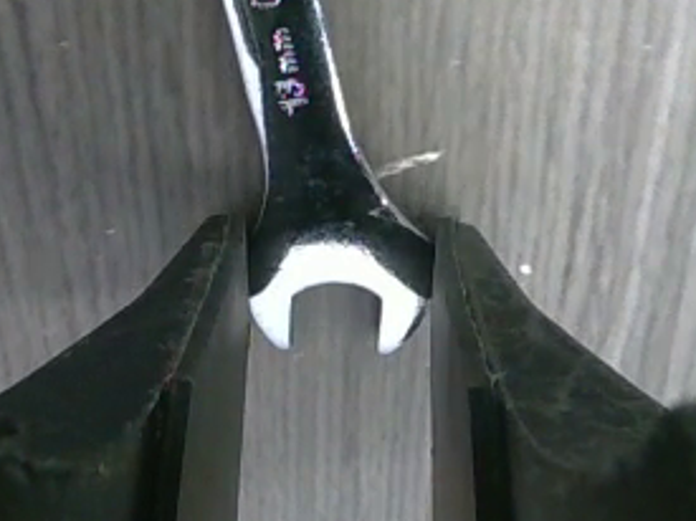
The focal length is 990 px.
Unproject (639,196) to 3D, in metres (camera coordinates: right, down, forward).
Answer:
(0.044, -0.010, 0.152)

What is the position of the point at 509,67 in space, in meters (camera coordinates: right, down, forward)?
(0.023, -0.028, 0.139)

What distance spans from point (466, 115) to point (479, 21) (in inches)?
0.57

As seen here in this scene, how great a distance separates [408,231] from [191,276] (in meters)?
0.04

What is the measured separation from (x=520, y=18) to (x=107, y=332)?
71 millimetres

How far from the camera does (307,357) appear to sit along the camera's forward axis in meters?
0.17

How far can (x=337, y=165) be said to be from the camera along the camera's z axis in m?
0.14

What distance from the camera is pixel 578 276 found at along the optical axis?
0.523ft

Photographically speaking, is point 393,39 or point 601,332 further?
point 601,332

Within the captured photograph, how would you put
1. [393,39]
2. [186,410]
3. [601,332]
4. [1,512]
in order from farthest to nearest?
1. [601,332]
2. [393,39]
3. [186,410]
4. [1,512]

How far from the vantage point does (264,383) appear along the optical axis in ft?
0.55

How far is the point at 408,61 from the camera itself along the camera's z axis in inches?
5.40

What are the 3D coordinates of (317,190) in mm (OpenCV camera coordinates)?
(-4, -10, 143)

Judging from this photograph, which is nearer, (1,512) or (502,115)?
(1,512)

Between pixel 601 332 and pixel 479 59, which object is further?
pixel 601 332

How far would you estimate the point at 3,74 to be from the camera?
0.442ft

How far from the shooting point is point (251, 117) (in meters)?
0.14

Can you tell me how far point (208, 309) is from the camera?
0.350 feet

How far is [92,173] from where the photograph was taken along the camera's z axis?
0.14 metres

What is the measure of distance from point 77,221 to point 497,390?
83mm

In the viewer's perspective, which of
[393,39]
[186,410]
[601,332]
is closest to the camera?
[186,410]

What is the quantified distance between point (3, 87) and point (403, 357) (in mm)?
76
